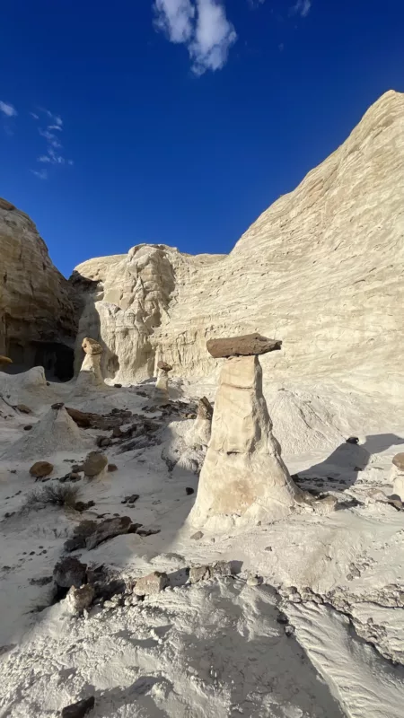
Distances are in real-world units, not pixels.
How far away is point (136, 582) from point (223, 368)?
250cm

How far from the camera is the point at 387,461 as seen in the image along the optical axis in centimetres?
629

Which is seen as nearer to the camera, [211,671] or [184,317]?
[211,671]

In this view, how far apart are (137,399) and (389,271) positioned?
11237 millimetres

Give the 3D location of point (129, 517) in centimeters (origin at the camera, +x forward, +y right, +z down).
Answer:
(458, -99, 217)

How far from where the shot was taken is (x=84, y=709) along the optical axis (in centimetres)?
174

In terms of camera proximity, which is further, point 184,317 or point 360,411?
point 184,317

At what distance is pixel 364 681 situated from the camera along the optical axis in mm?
1910

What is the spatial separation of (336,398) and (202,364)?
10454 millimetres

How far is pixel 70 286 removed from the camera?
30.9 m

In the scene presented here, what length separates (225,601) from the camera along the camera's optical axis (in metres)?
2.58

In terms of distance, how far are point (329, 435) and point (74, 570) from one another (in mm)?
6863

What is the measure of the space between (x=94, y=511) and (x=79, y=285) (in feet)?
95.1

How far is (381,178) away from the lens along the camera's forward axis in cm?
1521

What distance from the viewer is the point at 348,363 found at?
41.1ft

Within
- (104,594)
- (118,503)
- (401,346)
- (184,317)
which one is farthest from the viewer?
(184,317)

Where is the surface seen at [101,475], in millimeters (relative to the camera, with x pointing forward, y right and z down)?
(6305, -1900, 2188)

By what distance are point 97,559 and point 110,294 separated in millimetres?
22155

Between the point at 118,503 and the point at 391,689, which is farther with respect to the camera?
the point at 118,503

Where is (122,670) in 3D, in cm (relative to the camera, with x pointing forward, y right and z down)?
(202, -48, 188)

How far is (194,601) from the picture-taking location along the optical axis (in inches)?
101

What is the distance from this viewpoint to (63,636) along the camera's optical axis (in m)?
2.38

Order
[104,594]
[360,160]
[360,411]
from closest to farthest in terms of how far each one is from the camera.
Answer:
[104,594] < [360,411] < [360,160]
